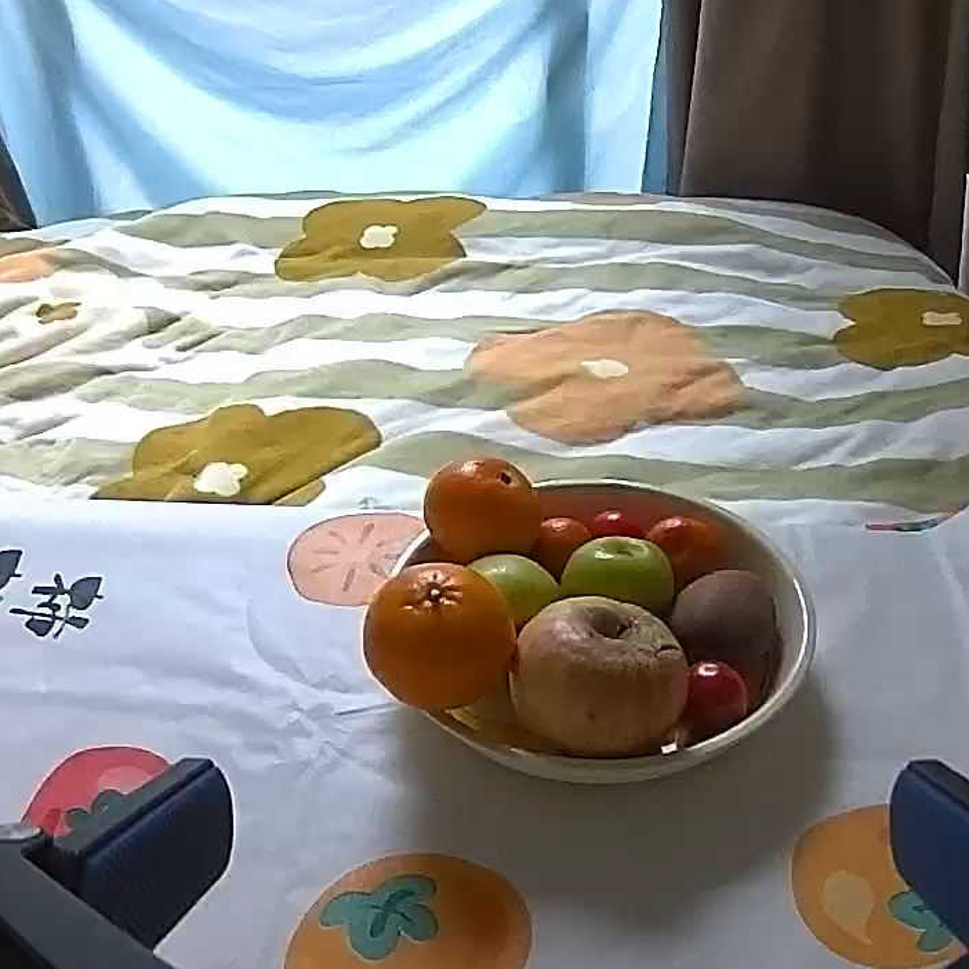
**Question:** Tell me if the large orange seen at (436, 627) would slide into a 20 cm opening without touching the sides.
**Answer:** yes

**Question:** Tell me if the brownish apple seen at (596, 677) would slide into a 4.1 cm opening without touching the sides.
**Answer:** no

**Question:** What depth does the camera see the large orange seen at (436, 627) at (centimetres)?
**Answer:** approximately 41 cm

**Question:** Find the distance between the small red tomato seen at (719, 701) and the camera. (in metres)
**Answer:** approximately 0.43 m

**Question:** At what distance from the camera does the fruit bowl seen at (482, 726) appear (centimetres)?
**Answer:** approximately 44 cm

